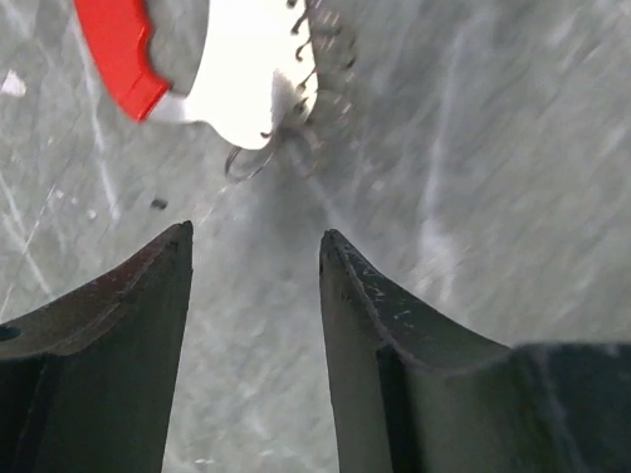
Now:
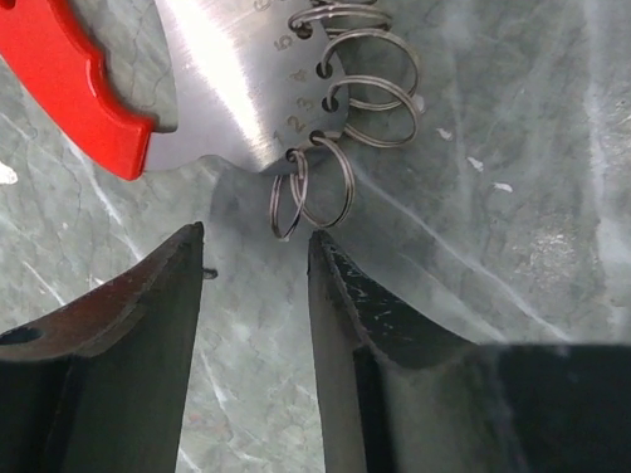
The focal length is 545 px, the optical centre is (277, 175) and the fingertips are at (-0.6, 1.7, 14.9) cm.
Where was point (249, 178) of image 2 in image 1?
[222, 141]
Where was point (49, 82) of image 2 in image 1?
[102, 33]
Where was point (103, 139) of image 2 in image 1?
[127, 85]
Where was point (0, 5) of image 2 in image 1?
out of view
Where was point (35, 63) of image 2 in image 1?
[97, 16]
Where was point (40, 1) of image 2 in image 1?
out of view
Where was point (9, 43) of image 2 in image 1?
out of view
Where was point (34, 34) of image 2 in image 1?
out of view
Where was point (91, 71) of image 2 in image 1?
[141, 37]
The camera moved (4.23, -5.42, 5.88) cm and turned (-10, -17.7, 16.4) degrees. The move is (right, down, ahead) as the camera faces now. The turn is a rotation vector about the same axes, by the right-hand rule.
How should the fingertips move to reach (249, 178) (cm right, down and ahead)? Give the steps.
Match in image 1: (222, 141)
Lens distortion: small
Corrected for the turn = (222, 141) rotated by (10, 17.7, -16.4) degrees = (369, 36)
Parallax in y = 36 - 178 = -142 px
Pixels from centre = 36 - 175 = -139 px
Depth = (focal length × move down - pixels from centre × move ahead) / parallax = (545 × (-5.42) - (-139) × 5.88) / (-142) = (-2953.9 - (-817.32)) / (-142) = -2136.58 / (-142) = 15.0 cm
Right of the camera = (x - centre x) × depth / focal length = (249 - 277) × 15.0 / 545 = -0.8 cm
Down from the camera = (y - centre y) × depth / focal length = (178 - 175) × 15.0 / 545 = 0.1 cm
Offset = (right, down, depth) - fingertips = (-0.8, 0.1, 15.0) - (-0.6, 1.7, 14.9) = (-0.2, -1.6, 0.1) cm
Between the fingers? maybe
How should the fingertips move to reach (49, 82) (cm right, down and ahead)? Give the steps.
Match in image 1: (102, 33)
Lens distortion: small
Corrected for the turn = (102, 33) rotated by (10, 17.7, -16.4) degrees = (224, -29)
Parallax in x = 224 - 49 = 175 px
Pixels from centre = 224 - 277 = -53 px
Depth = (focal length × move right - pixels from centre × move ahead) / parallax = (545 × 4.23 - (-53) × 5.88) / 175 = (2305.35 - (-311.64)) / 175 = 2616.99 / 175 = 15.0 cm
Right of the camera = (x - centre x) × depth / focal length = (49 - 277) × 15.0 / 545 = -6.3 cm
Down from the camera = (y - centre y) × depth / focal length = (82 - 175) × 15.0 / 545 = -2.6 cm
Offset = (right, down, depth) - fingertips = (-6.3, -2.6, 15.0) - (-0.6, 1.7, 14.9) = (-5.7, -4.3, 0.1) cm
Between the fingers? no
